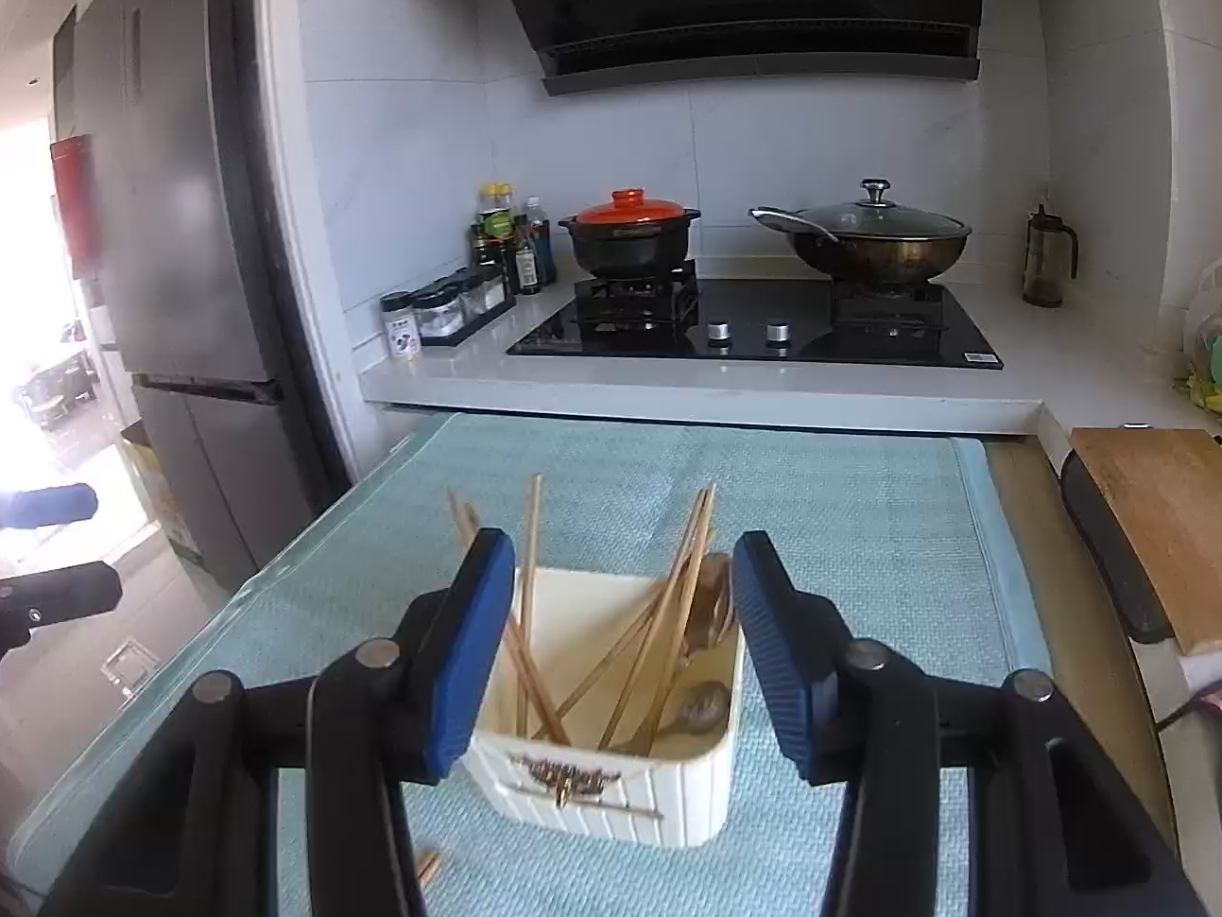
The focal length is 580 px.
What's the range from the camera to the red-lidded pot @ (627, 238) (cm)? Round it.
93 cm
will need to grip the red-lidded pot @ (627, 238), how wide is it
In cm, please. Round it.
22 cm
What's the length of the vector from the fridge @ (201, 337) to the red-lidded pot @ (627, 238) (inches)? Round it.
35 in
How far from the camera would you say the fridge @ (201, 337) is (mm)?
971 mm
